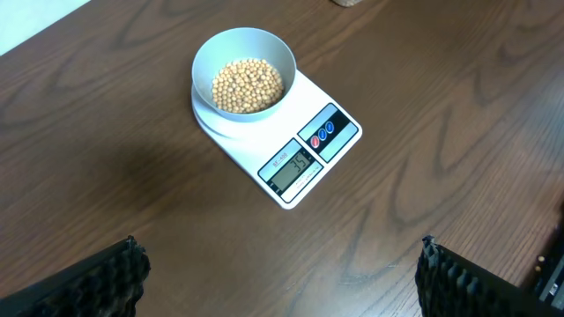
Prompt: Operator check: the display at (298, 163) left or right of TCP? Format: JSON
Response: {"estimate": "right"}

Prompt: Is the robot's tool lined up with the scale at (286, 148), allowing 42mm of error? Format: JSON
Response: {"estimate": false}

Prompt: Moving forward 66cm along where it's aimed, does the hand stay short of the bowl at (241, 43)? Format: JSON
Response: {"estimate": false}

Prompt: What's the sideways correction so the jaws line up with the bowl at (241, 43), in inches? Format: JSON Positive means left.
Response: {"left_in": 2.1}

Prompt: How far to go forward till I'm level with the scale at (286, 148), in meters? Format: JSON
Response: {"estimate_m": 0.264}

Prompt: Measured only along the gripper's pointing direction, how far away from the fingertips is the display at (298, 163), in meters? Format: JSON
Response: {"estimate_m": 0.253}

